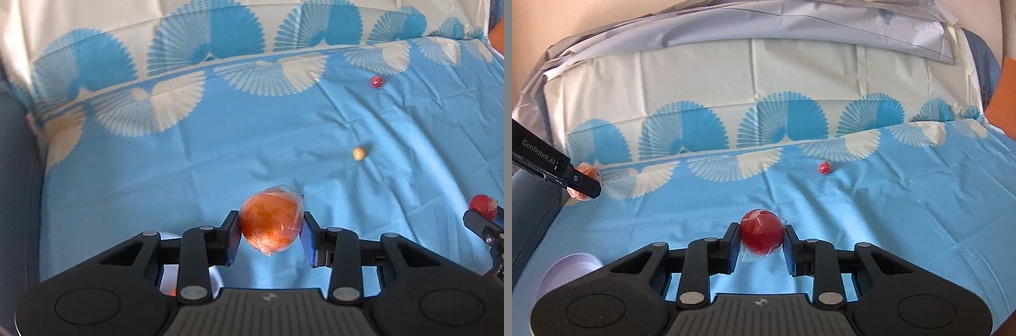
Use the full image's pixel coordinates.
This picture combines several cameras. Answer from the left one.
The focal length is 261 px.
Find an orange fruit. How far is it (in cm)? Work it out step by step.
Location: (269, 224)
Edges: (264, 190), (285, 249)
Size in the image = √((285 - 264)² + (249 - 190)²) = 63 px
Physical size ≈ 3.5 cm
Depth = focal length · physical size / size in the image = 261 · 3.5 / 63 = 14.5 cm
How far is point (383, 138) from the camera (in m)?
0.486
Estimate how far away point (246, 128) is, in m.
0.486
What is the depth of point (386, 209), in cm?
40.3
